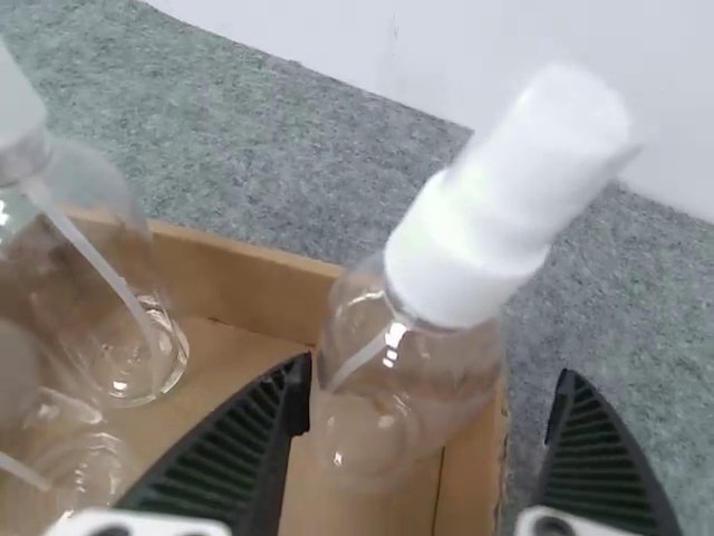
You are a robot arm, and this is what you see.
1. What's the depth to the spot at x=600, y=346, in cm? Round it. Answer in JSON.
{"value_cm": 22}
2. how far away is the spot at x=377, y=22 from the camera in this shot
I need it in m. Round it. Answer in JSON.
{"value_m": 0.27}
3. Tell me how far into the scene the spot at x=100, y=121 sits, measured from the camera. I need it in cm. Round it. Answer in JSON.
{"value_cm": 26}
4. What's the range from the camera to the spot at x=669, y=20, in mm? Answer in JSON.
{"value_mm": 217}
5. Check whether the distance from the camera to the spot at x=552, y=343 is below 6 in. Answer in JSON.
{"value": false}
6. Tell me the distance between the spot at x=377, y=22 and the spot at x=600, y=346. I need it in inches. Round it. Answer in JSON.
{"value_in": 8}
